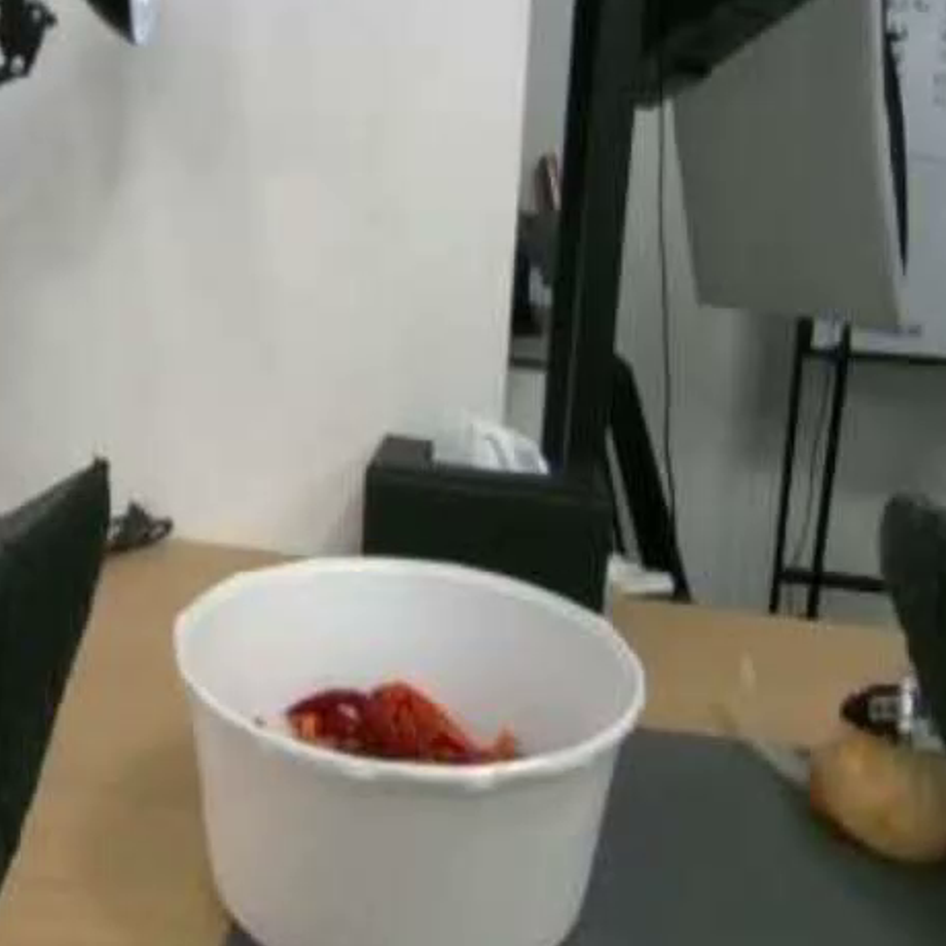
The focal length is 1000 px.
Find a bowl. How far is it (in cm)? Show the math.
Location: (408, 829)
Edge pixels: (200, 776), (613, 776)
Span in the image = 613 − 200 = 413 px
Real span ≈ 18.2 cm
Depth = focal length × real span / span in the image = 1000 × 18.2 / 413 = 44.1 cm
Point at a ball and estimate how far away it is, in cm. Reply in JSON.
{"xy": [891, 794], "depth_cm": 53.5}
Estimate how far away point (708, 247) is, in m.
2.06
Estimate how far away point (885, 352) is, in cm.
268.8
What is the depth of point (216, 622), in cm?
53.1
